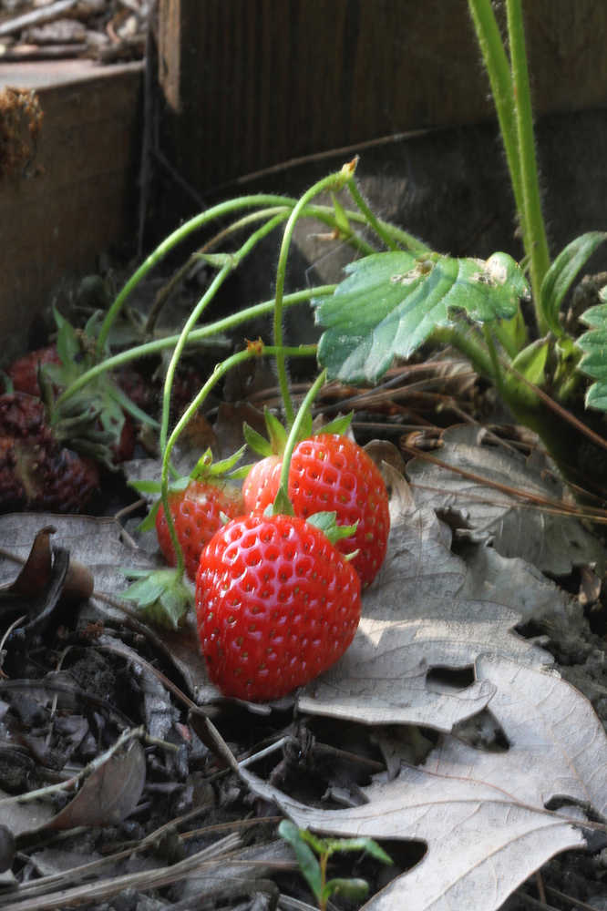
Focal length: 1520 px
grip width for the fuzzy green stem at pixel (193, 334) (cm): 0.2
camera-nearest of the fuzzy green stem at pixel (193, 334) and the ripe red strawberry at pixel (272, 606): ripe red strawberry
longest side of the green strawberry calyx at pixel (195, 475) (cm): 2.4
the green strawberry calyx at pixel (195, 475) camera distance (cm): 28.0
the ripe red strawberry at pixel (272, 606) span across (cm): 2.8
the green serrated leaf at pixel (407, 307) depth value (cm): 27.1
